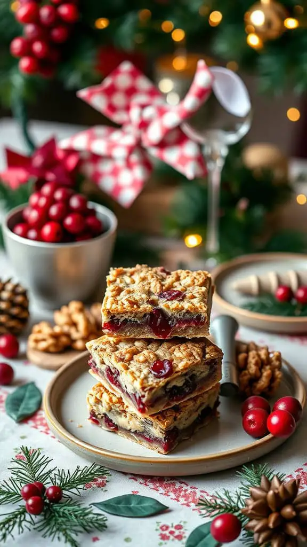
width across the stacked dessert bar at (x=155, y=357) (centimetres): 9
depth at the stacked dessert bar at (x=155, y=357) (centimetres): 73
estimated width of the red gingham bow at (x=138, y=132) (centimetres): 16
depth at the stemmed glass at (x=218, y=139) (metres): 0.96
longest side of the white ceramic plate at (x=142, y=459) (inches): 7
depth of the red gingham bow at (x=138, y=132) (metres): 0.99
